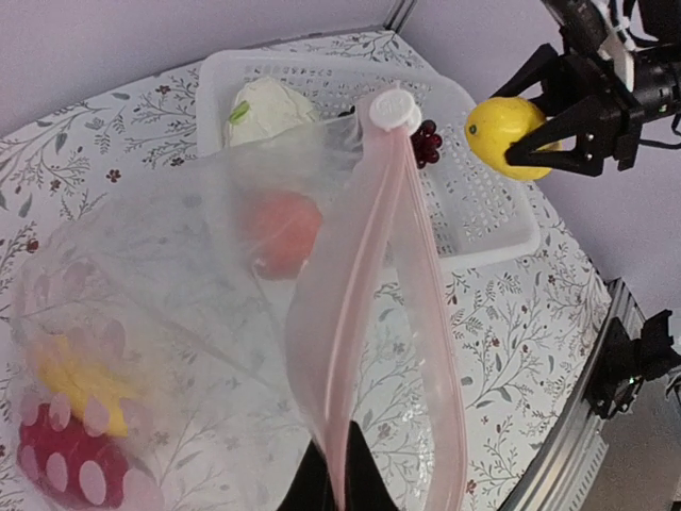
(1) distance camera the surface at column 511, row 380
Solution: about 40.2 centimetres
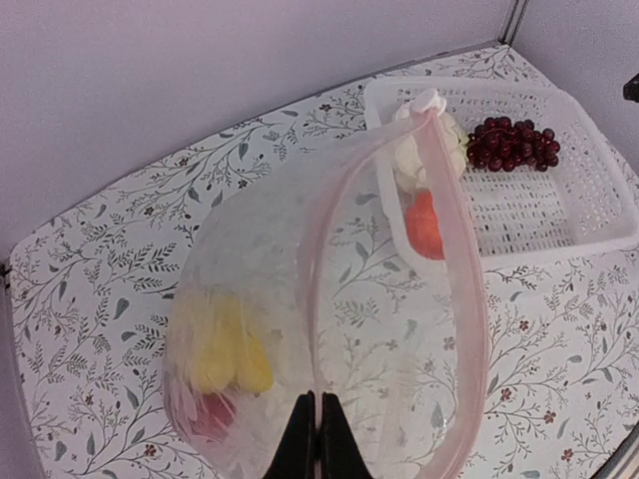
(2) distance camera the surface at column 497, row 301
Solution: about 37.2 centimetres
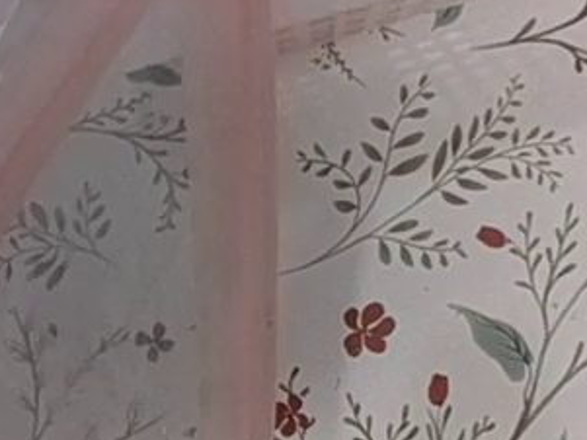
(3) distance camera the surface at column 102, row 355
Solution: about 21.3 centimetres
